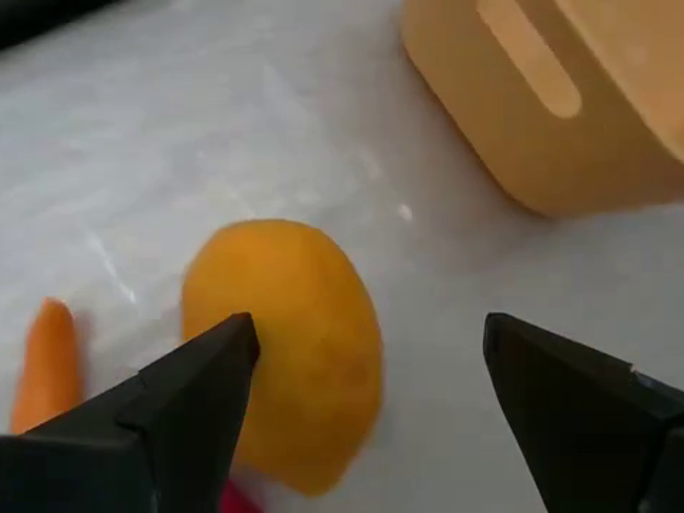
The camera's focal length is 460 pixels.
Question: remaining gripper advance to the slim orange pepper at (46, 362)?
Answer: about 1.3 cm

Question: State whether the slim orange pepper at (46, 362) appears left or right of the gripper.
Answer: left

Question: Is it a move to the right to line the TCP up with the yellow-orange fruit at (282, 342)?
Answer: no

